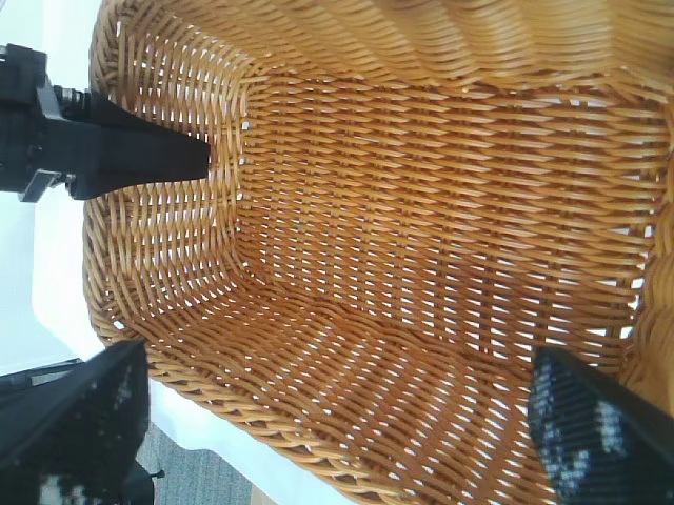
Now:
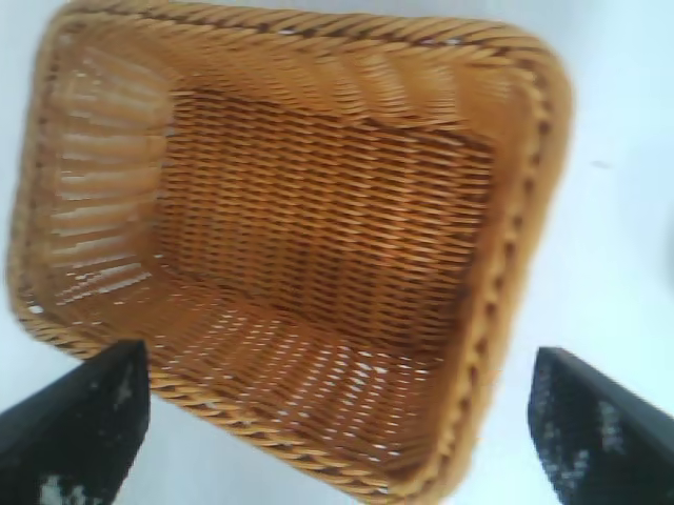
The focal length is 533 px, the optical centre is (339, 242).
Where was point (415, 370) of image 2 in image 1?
hidden
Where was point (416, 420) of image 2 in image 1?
hidden
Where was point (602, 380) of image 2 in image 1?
on the gripper
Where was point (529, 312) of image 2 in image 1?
out of view
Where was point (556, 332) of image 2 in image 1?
out of view
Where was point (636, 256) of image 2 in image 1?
out of view
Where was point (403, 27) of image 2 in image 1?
out of view
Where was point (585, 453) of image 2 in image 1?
on the gripper
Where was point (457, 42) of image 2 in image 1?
out of view
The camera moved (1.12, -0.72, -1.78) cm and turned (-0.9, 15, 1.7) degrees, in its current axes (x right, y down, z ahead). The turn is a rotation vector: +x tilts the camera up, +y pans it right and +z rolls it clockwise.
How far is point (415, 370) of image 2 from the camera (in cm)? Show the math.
Match in image 1: hidden, so can't triangulate
Estimated depth ≈ 28.1 cm
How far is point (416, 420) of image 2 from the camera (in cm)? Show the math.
Match in image 1: hidden, so can't triangulate
Estimated depth ≈ 24.0 cm
